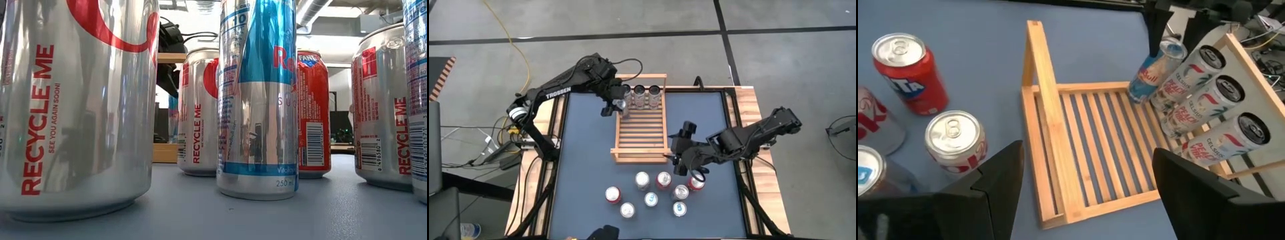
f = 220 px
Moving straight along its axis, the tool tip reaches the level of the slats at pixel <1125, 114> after 350 millimeters.
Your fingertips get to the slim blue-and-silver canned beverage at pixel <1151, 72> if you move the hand 122 millimeters to the right, 3 millimeters up and 287 millimeters forward.
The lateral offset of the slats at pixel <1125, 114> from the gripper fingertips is 98 millimeters to the right.
